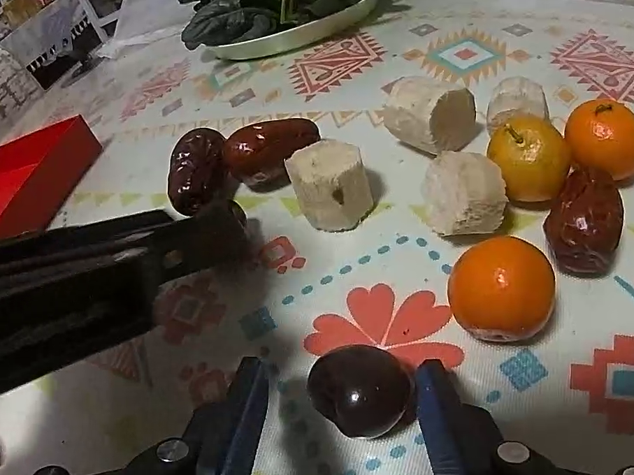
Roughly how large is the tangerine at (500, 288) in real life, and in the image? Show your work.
Real span ≈ 2.9 cm
Edge pixels: (497, 341), (504, 236)
Span in pixels = √((504 - 497)² + (341 - 236)²) = 105 px
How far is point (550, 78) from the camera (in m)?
0.207
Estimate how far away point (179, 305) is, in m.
0.172
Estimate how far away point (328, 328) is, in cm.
14.8
